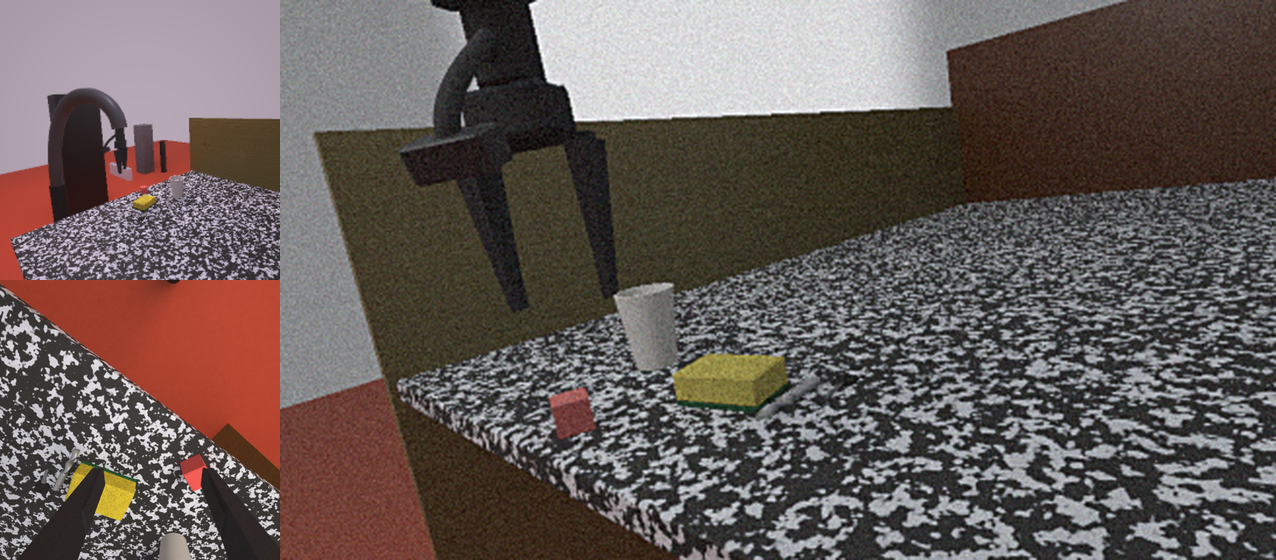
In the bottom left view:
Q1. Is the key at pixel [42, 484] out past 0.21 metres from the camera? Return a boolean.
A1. True

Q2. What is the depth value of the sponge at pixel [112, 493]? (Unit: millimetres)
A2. About 260 millimetres.

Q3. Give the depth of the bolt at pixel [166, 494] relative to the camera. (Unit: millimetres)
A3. The depth is 289 millimetres.

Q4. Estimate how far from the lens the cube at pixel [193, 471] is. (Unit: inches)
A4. 9.3 inches or so.

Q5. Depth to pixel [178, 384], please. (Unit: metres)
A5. Looks like 0.997 metres.

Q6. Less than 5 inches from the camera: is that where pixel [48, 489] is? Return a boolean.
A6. False

